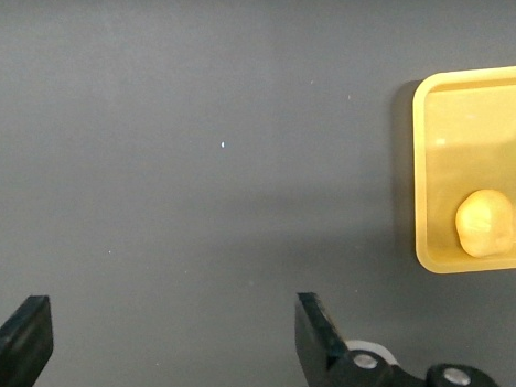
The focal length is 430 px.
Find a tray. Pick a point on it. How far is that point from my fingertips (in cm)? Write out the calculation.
Where the fingertips would meet: pixel (175, 322), depth ~ 16.4 cm
Tray: pixel (479, 118), depth ~ 55.9 cm
Ahead = object depth - fingertip depth = 55.9 - 16.4 = 39.5 cm
Right of the fingertips ~ 37.6 cm
Down from the fingertips ~ -11.9 cm
Total distance = sqrt(ahead**2 + right**2 + down**2) = sqrt(39.5**2 + 37.6**2 + (-11.9)**2) = 55.8 cm
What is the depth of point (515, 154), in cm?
56.5
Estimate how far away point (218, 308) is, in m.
0.61
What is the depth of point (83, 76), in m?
0.57
